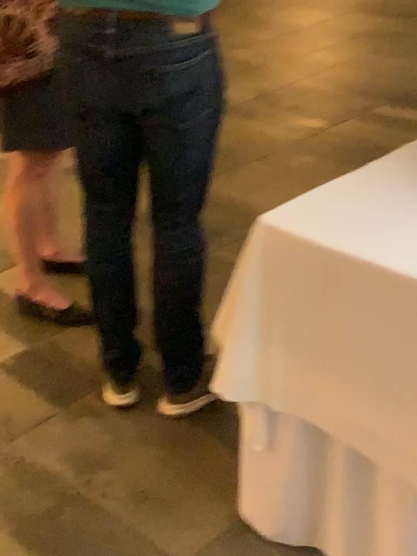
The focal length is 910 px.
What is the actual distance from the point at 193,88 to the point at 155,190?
320 mm

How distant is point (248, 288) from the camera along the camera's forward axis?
1.81m

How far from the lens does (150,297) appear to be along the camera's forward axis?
2.26 m

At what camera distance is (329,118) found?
13.8 ft

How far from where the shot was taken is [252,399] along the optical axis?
187 centimetres

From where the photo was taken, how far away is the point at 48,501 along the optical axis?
6.84ft

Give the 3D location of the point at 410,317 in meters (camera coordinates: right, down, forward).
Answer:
(0.33, 0.07, 1.53)

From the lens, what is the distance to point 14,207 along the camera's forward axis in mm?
3420

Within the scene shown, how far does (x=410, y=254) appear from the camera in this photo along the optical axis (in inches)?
60.7

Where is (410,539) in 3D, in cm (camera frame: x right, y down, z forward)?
(37, 48, 174)

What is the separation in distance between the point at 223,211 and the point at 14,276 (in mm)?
1084

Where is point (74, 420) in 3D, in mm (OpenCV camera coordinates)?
(-346, 365, 2349)

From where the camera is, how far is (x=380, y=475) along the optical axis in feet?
5.78

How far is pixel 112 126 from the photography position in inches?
87.8
